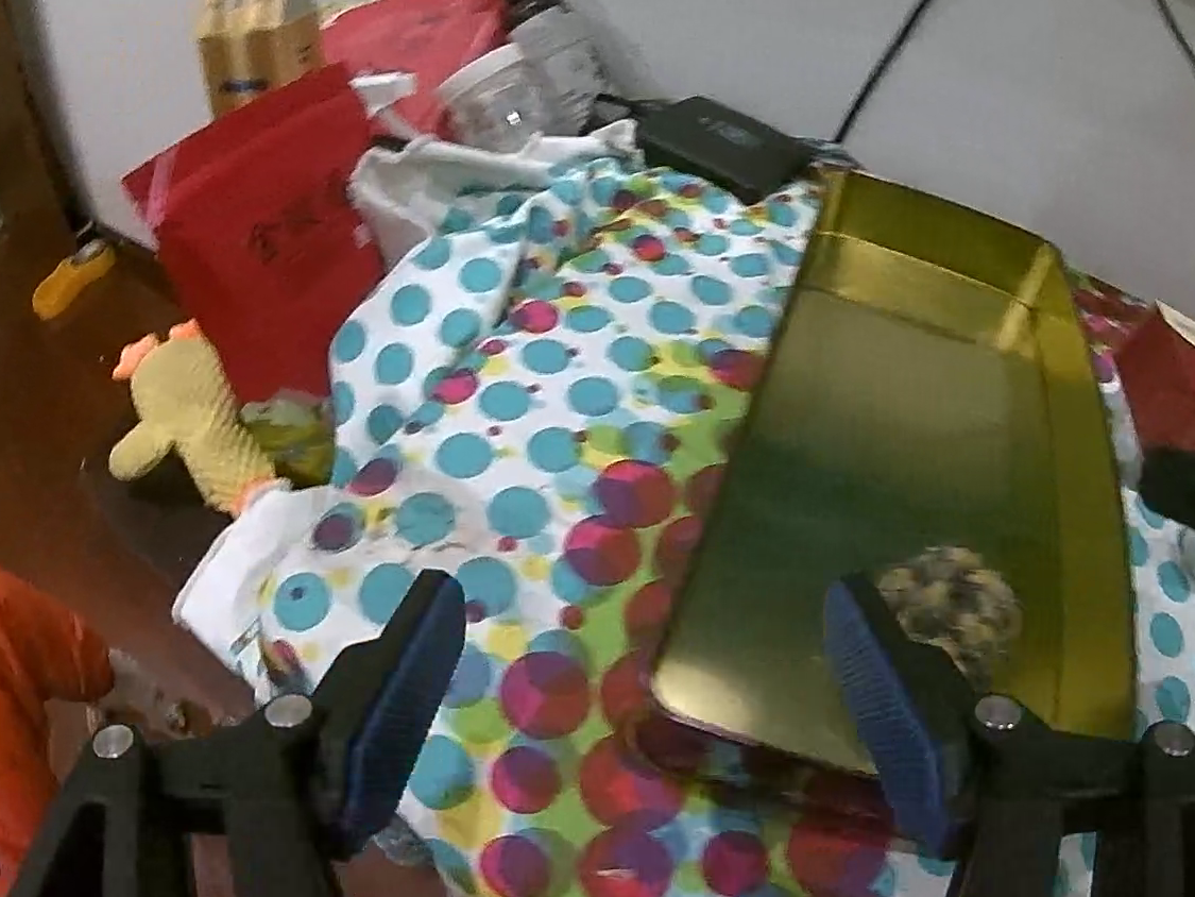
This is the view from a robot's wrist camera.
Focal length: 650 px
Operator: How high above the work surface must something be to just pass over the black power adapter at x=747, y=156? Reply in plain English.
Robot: Its top is 0.032 meters up.
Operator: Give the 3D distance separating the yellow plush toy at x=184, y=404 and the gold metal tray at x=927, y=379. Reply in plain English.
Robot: Roughly 0.474 meters in a straight line.
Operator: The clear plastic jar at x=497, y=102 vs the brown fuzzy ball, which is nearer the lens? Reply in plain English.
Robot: The brown fuzzy ball is nearer.
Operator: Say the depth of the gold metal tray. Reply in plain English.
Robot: 0.313 meters from the camera.
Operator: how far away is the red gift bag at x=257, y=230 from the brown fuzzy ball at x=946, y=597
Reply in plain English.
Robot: That's roughly 0.355 meters.
